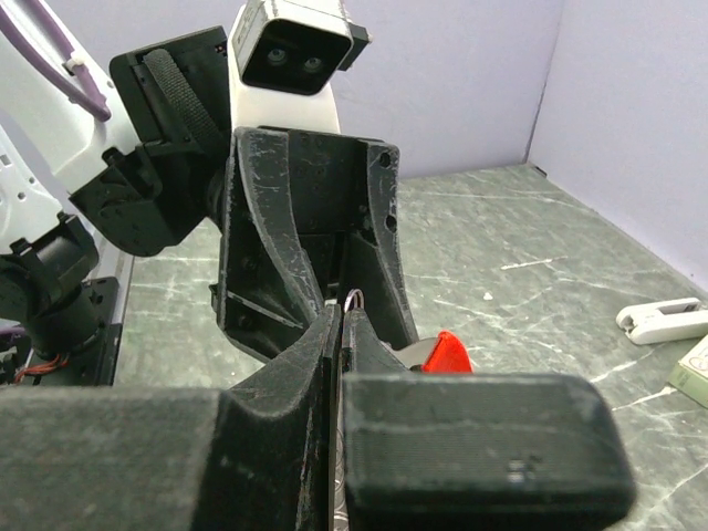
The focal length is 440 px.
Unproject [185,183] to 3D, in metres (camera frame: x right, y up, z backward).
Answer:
(-0.112, 0.050, -0.274)

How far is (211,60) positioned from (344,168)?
0.318ft

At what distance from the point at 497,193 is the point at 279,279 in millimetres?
643

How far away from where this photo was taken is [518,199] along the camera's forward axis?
2.447 ft

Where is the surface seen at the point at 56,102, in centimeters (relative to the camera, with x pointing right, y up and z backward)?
(-18.5, 9.7, -26.0)

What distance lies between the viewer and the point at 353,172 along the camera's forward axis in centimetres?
22.5

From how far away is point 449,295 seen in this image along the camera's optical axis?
1.799 ft

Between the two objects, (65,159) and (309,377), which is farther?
(65,159)

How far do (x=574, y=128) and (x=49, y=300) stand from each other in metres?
0.795

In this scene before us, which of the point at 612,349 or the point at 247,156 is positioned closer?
the point at 247,156

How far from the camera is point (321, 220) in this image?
0.222 metres

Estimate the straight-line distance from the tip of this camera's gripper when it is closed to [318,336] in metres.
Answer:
0.039

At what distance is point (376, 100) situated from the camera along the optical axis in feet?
2.354

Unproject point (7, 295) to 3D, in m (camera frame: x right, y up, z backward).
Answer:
(-0.307, -0.029, -0.371)

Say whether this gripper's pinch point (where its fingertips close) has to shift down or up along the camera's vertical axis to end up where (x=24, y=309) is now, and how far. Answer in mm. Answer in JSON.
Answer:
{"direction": "down", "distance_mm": 25}

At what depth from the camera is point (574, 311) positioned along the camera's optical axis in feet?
1.736

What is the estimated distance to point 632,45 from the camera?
2.032 ft

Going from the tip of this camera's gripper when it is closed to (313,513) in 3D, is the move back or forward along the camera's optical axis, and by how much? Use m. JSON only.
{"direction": "back", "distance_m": 0.074}

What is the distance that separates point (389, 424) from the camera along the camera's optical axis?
32 millimetres

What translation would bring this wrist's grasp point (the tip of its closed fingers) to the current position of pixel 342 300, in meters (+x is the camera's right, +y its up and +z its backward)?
(-0.008, -0.004, -0.085)

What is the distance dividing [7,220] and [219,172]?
0.220m

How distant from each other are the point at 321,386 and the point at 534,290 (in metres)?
0.531

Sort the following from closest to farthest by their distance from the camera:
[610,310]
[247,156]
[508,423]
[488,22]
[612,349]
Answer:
[508,423], [247,156], [612,349], [610,310], [488,22]

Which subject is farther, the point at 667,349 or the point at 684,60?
the point at 684,60

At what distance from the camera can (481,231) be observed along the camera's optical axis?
0.664 meters

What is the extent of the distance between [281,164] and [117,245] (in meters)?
0.182

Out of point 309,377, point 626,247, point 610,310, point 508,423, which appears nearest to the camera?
point 508,423
